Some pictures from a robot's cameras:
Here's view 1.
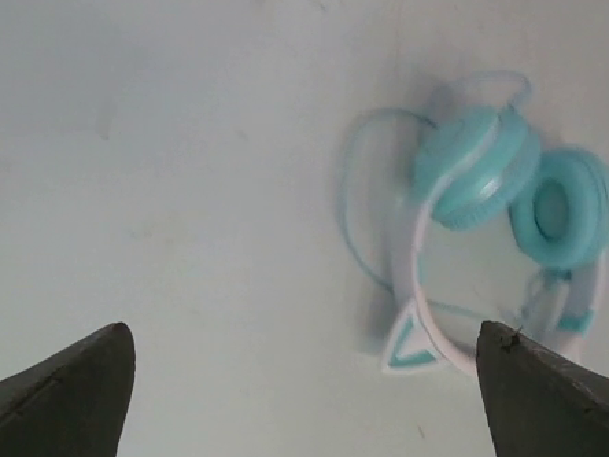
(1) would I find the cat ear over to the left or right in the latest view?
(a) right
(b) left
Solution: a
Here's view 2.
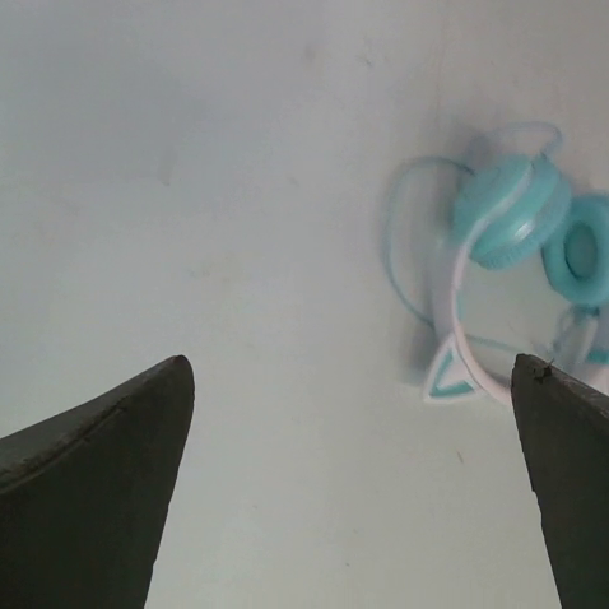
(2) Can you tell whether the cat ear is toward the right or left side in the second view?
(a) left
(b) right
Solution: b
